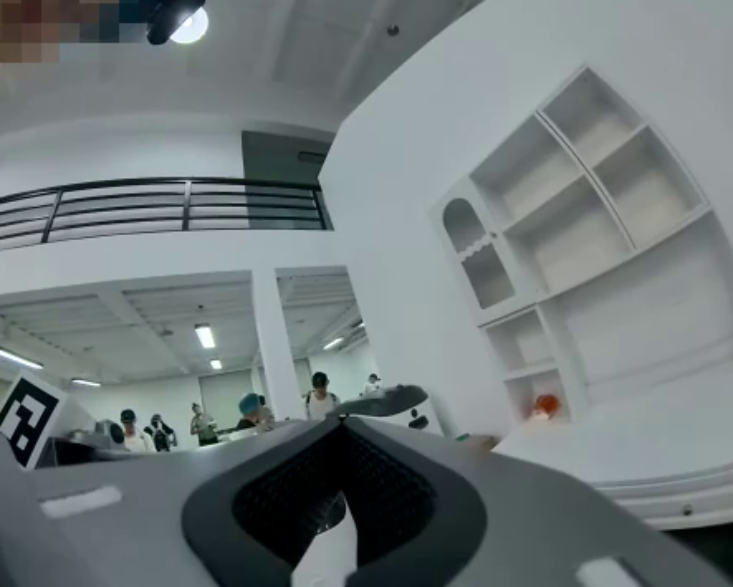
Query: So how far away from us is the spot at (x=464, y=260) in this picture? Answer in m.
Result: Measured from the camera, the spot at (x=464, y=260) is 1.11 m away.
Query: So how far away from us is the spot at (x=297, y=86) in this picture? Answer in m.
Result: Measured from the camera, the spot at (x=297, y=86) is 3.59 m away.
Query: So how far away from us is the spot at (x=189, y=384) in this picture? Answer in m.
Result: Measured from the camera, the spot at (x=189, y=384) is 4.96 m away.
Query: So how far away from us is the spot at (x=431, y=248) in this picture? Answer in m.
Result: Measured from the camera, the spot at (x=431, y=248) is 1.58 m away.
Query: So how far away from us is the spot at (x=523, y=146) in this picture? Answer in m.
Result: Measured from the camera, the spot at (x=523, y=146) is 0.91 m away.
Query: So how far away from us is the spot at (x=533, y=285) in this picture? Answer in m.
Result: Measured from the camera, the spot at (x=533, y=285) is 0.90 m away.
Query: At what distance from the camera does the spot at (x=174, y=91) appear? Answer in m.
Result: The spot at (x=174, y=91) lies at roughly 2.44 m from the camera.
Query: Give the 3D distance separating the spot at (x=523, y=146) and the spot at (x=464, y=260). Answer in m.
Result: Measured in 3D, the distance from the spot at (x=523, y=146) to the spot at (x=464, y=260) is 0.57 m.
